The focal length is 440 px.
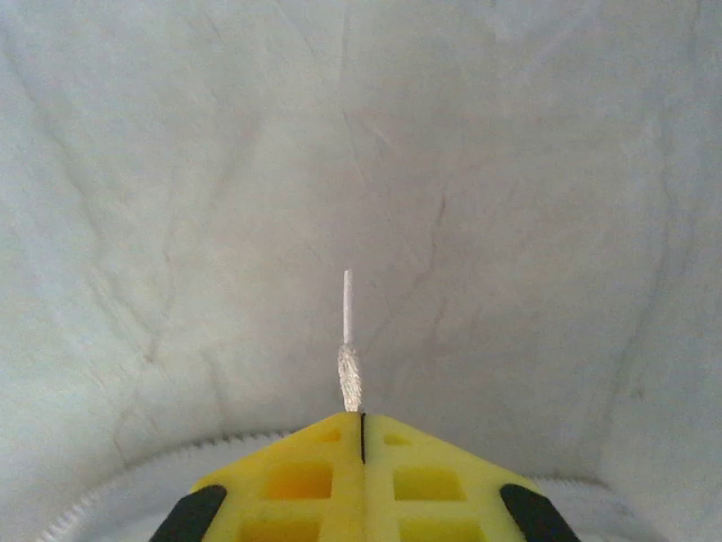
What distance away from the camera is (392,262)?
162 mm

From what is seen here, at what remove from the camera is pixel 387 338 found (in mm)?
170

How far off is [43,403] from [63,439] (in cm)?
1.5

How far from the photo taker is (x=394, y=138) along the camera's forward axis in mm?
149

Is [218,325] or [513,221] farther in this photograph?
[513,221]

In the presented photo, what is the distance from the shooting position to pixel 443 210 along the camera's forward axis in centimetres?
16.2

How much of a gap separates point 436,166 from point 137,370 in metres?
0.123

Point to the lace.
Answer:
[349,361]

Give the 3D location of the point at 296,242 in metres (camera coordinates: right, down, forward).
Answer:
(-0.020, -0.010, 0.149)

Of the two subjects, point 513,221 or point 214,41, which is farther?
point 513,221

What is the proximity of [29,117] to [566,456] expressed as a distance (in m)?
0.256

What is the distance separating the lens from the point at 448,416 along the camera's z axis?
190 millimetres

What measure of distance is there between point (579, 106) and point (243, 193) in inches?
5.06

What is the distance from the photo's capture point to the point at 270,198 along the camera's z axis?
14.2 centimetres

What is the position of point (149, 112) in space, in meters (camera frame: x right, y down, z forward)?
(-0.059, -0.046, 0.126)

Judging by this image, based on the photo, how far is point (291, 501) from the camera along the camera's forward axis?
6.1cm

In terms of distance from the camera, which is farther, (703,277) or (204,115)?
(703,277)

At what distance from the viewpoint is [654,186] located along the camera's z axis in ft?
0.616
